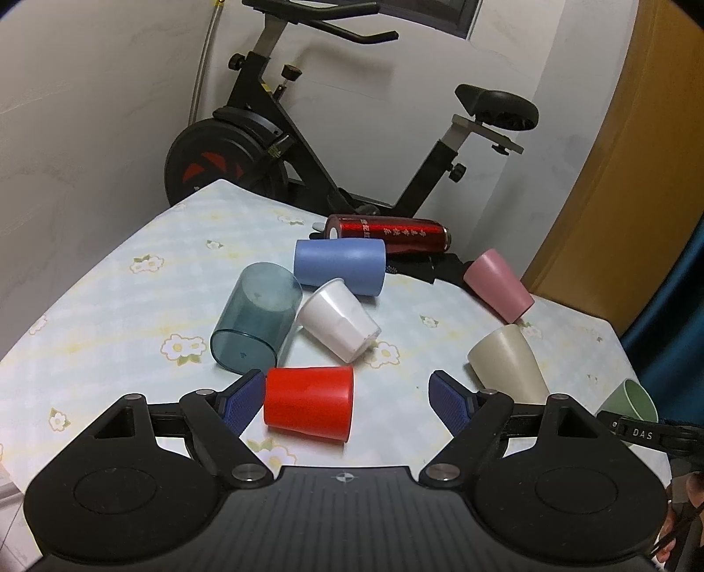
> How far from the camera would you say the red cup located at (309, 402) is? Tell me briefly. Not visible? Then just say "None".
That's 23.0 centimeters.
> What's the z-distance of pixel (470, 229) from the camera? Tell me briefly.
It's roughly 115.7 centimeters from the lens.
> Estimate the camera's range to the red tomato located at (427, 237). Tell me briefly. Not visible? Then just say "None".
None
